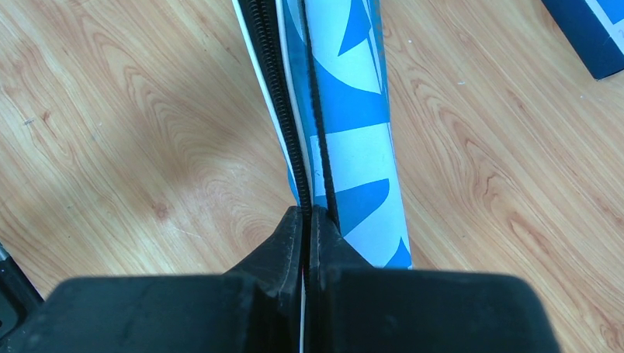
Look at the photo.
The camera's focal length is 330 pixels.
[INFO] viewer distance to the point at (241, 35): 31 centimetres
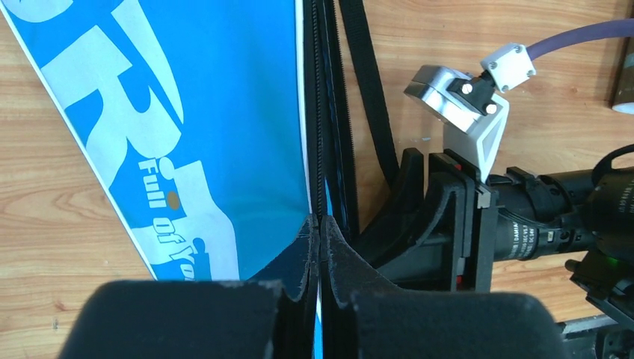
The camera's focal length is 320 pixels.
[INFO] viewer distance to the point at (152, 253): 25 centimetres
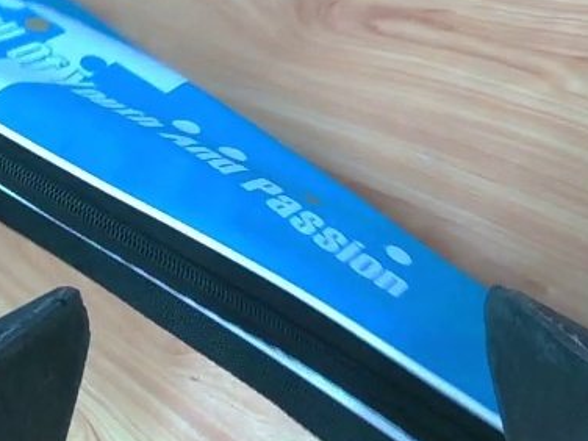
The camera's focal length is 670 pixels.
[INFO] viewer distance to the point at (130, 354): 37 centimetres
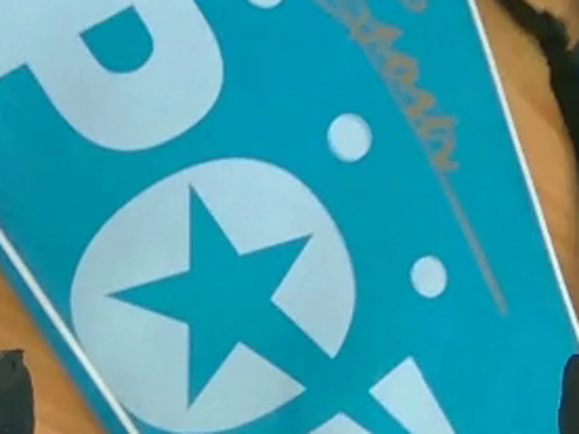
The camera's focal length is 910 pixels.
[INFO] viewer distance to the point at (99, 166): 31 centimetres
